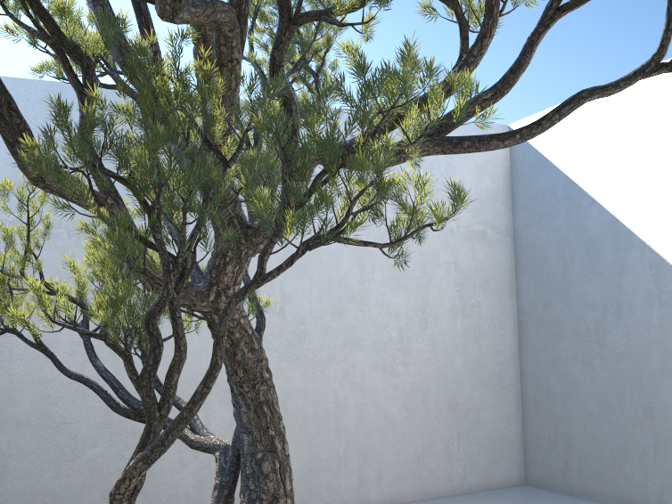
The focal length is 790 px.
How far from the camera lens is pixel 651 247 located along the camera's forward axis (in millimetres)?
4826

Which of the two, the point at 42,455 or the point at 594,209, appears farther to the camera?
the point at 594,209

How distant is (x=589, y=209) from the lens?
5.32 metres

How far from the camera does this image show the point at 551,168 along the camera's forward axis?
18.6ft

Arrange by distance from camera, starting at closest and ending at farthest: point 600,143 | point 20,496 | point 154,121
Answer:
point 154,121, point 20,496, point 600,143

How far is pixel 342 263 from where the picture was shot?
540 centimetres

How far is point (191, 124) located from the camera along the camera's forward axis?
1.48 m

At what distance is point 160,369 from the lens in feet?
15.7

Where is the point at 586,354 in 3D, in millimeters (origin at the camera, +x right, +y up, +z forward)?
(1714, -700, 5303)

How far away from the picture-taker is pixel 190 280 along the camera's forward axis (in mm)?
2310

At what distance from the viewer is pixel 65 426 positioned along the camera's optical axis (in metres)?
4.52

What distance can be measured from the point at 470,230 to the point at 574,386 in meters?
1.37

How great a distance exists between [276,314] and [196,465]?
1.08m

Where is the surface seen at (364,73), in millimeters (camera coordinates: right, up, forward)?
(44, 273, 1245)

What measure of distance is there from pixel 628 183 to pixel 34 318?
3.70 meters

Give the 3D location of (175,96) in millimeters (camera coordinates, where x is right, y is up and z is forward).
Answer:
(-288, 277, 1457)

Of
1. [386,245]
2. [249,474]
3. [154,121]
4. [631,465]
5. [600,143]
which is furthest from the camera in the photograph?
[600,143]

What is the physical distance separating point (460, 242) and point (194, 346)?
213 cm

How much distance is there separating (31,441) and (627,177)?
394 centimetres

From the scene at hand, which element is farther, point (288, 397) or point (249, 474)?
point (288, 397)

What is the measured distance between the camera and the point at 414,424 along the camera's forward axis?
5.50 meters

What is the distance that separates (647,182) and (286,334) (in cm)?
246
